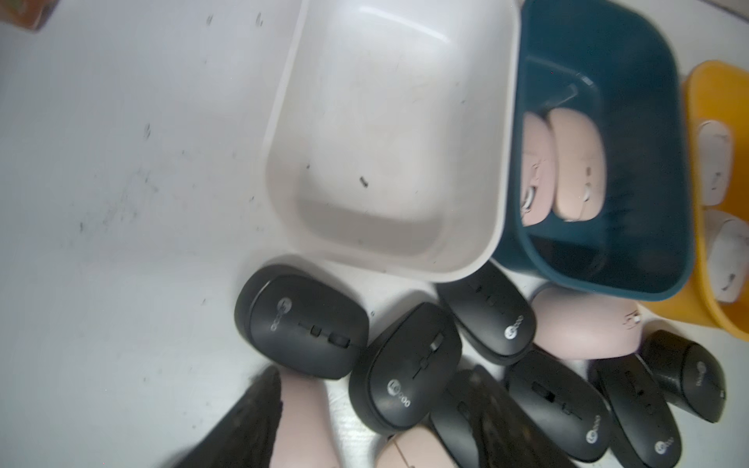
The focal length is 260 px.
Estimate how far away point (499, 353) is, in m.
0.207
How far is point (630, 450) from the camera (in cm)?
21.9
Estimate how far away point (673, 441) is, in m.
0.220
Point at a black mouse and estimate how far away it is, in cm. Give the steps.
Pixel: (405, 369)
Opposite edges: (370, 344), (441, 391)
Size in the image = √((441 − 370)² + (391 − 344)²) = 85 px
Real size ≈ 6.1 cm
Depth = focal length × real size ÷ size in the image = 260 × 6.1 ÷ 85 = 18.7 cm
